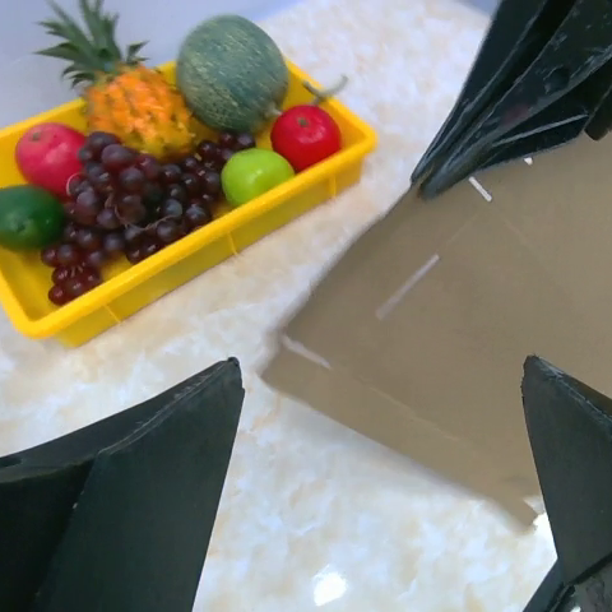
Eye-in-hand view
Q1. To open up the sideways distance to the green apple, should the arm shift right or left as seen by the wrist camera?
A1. right

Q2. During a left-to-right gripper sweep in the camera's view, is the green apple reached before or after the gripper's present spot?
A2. before

